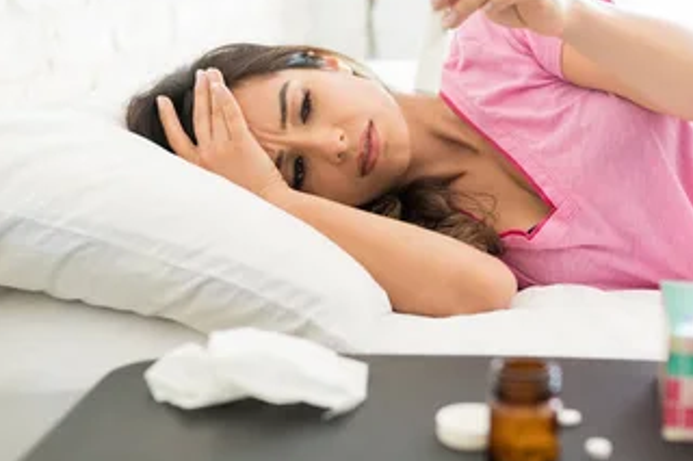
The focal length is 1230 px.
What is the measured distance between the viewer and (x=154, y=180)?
114 centimetres

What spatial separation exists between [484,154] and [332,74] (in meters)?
0.23

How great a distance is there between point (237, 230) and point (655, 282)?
545 millimetres

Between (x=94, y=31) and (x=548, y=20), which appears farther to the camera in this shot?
(x=94, y=31)

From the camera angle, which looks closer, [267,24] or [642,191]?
[642,191]

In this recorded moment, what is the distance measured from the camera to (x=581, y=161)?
56.0 inches

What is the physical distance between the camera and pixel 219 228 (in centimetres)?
111

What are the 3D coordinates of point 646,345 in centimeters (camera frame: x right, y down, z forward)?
(27, 11, 111)

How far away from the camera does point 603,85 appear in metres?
1.42

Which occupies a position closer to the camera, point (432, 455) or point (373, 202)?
point (432, 455)

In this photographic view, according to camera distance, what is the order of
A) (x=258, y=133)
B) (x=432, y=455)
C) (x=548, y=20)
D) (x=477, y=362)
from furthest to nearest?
(x=258, y=133) → (x=548, y=20) → (x=477, y=362) → (x=432, y=455)

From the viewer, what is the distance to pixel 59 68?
149 centimetres

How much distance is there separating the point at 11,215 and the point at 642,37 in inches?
26.6

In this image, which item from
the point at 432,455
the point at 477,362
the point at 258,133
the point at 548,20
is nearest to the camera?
the point at 432,455

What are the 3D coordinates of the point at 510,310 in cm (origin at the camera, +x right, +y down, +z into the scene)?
(17, 8, 126)

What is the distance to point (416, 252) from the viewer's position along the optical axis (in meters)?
1.28

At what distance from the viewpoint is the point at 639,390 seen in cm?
84

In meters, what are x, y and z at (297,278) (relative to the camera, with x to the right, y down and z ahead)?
(-0.04, 0.04, 1.10)

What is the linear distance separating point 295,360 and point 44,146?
44 centimetres

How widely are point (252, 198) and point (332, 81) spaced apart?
11.6 inches

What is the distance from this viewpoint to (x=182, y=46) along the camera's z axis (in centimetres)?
196

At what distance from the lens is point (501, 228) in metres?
1.46

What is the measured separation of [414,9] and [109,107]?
1.48 metres
